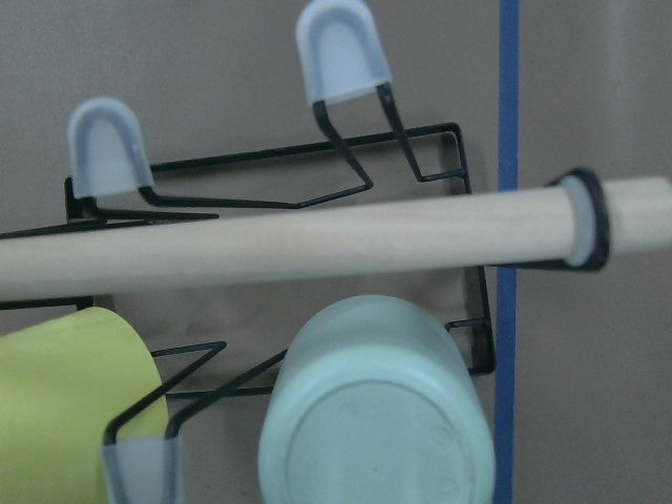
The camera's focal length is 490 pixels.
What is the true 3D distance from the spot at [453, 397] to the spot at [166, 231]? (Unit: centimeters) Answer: 7.6cm
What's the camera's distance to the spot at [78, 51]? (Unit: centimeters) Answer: 30.2cm
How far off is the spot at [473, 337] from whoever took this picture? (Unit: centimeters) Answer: 26.4cm
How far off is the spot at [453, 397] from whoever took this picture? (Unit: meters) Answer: 0.117m
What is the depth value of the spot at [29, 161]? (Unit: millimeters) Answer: 305mm
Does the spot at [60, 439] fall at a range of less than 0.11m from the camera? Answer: no
